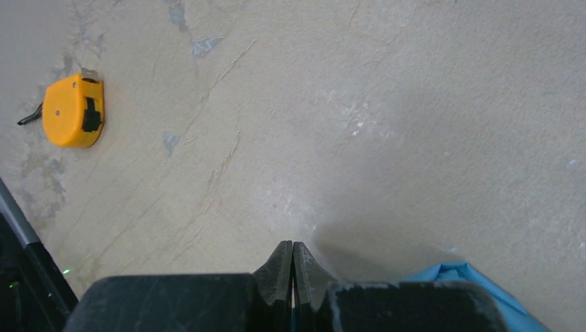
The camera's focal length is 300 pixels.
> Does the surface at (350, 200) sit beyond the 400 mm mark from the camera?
No.
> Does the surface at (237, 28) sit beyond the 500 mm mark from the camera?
No.
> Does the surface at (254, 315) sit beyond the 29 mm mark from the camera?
Yes.
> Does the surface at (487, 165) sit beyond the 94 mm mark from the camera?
Yes.
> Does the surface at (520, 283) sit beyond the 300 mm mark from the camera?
No.
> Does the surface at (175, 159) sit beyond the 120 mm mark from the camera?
Yes.
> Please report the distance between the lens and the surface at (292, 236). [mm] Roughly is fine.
Close to 174 mm.
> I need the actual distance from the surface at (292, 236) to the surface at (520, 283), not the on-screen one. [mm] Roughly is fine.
Roughly 109 mm in a straight line.
